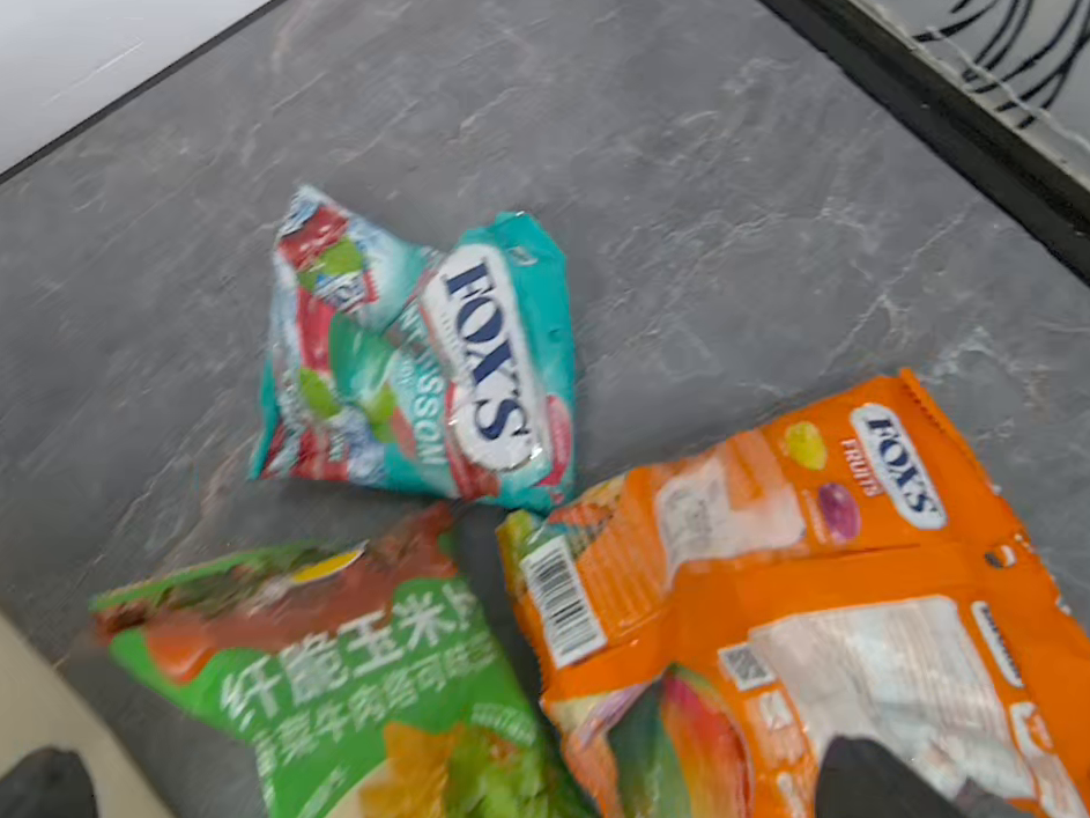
Query: Is the teal snack packet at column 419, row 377 too wide relative to a 3 inches gripper opening?
Result: Yep
Query: Horizontal direction for moving the bag at column 795, row 589 to the teal snack packet? (left/right)
Result: Left
Query: In the image, is the bag at column 795, row 589 down or up with respect to the teal snack packet?
Result: Down
